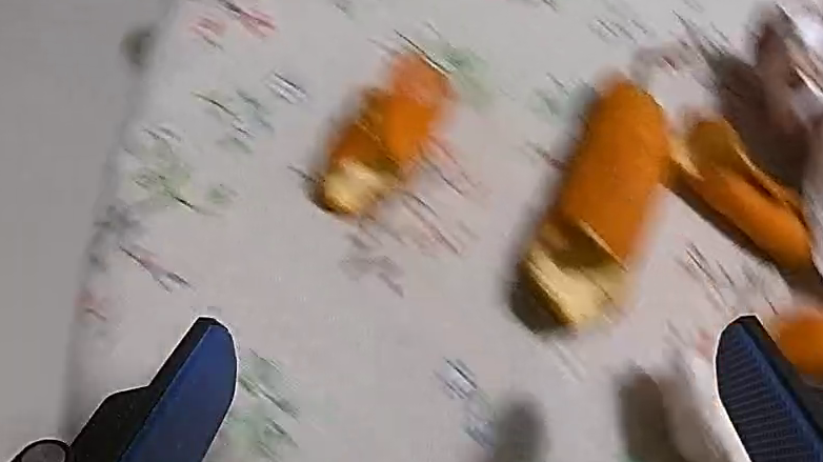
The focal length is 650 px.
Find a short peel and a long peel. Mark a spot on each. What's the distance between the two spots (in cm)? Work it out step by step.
Short peel: pixel (388, 139), depth ~ 17.6 cm
Long peel: pixel (599, 207), depth ~ 17.8 cm
Offset across the image ~ 6.1 cm
Depth offset = 17.8 - 17.6 = 0.2 cm
Distance = sqrt(offset across the image**2 + depth offset**2) = sqrt(6.1**2 + 0.2**2) = 6.1 cm
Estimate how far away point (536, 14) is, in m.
0.248
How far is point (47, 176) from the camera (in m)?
0.606
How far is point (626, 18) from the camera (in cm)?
26.1
